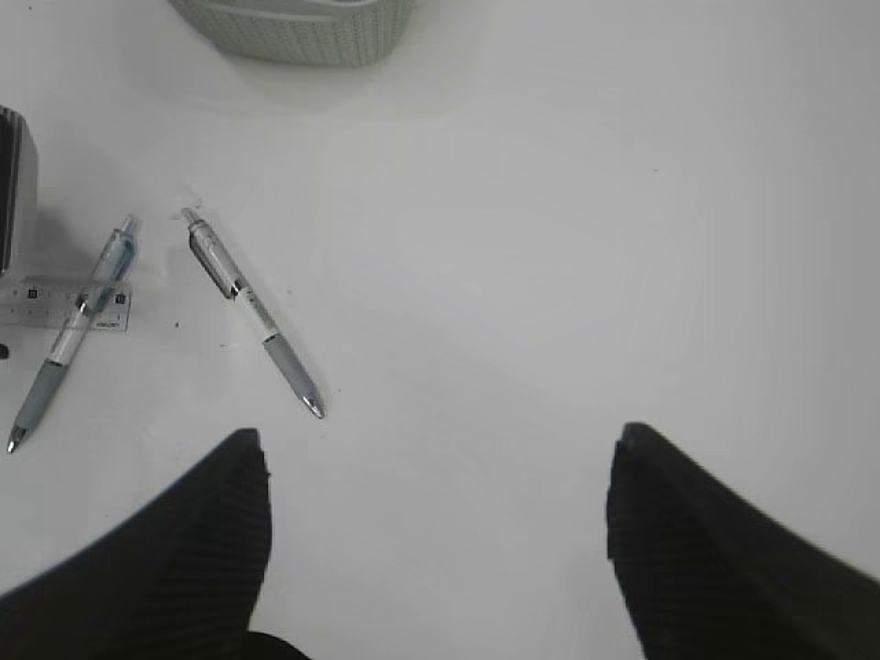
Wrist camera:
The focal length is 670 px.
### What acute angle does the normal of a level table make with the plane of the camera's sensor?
84°

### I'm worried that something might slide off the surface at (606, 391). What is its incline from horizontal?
0°

